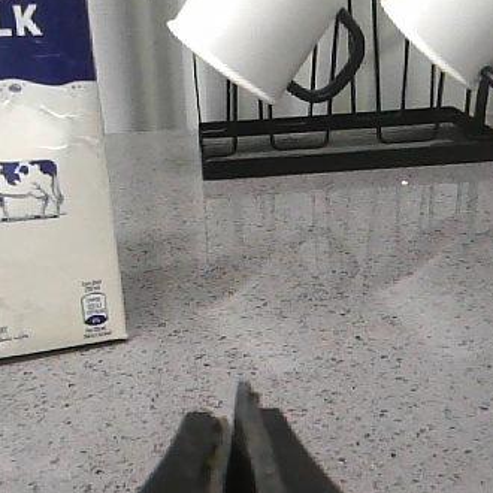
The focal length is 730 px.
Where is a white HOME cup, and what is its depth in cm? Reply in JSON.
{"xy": [254, 23], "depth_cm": 46.0}
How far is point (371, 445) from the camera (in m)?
0.25
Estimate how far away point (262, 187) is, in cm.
51.9
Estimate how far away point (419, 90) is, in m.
0.67
